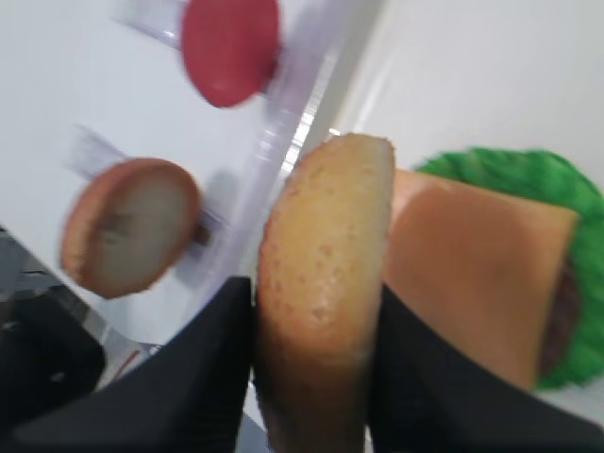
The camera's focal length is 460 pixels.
Q: Order point (x=534, y=41) and point (x=369, y=422) by distance to the camera: which is closest?
A: point (x=369, y=422)
Q: Which one's nearer, the cheese @ (x=472, y=284) or point (x=333, y=83)?
A: cheese @ (x=472, y=284)
Q: What's the distance from my viewpoint to point (x=343, y=75), in metres?
A: 0.277
Q: How far does the camera sit from point (x=125, y=249), in metres?
A: 0.275
Q: Which is nearer in depth, point (x=535, y=95) or point (x=31, y=38)?
A: point (x=535, y=95)
